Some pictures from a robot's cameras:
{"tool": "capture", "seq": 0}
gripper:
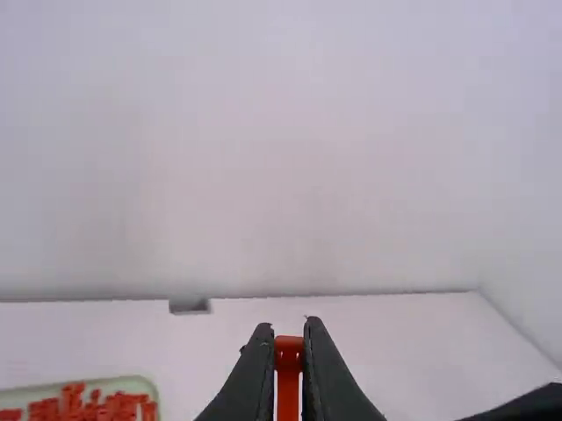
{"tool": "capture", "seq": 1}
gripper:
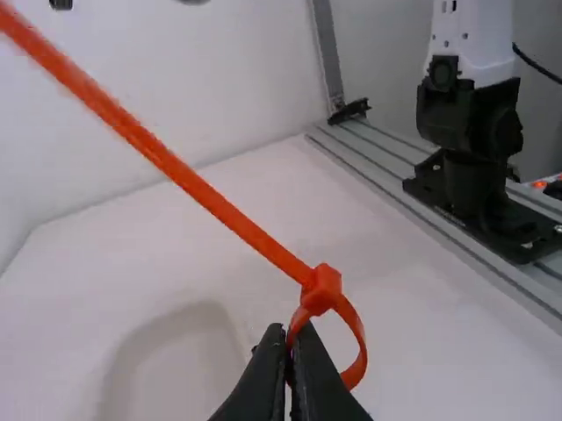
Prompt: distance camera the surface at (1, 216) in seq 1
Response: 71.2 cm.

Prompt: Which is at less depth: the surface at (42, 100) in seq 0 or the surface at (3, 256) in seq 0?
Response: The surface at (42, 100) in seq 0.

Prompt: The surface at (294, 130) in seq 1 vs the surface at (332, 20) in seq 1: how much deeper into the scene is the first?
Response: 11.5 cm.

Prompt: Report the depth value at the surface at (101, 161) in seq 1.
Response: 78.3 cm.

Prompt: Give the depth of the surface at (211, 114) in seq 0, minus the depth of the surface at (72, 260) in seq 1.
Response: -20.7 cm.

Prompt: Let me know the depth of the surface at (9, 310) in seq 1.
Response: 53.0 cm.

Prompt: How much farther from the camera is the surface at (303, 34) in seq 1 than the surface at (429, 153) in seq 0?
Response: 19.5 cm.

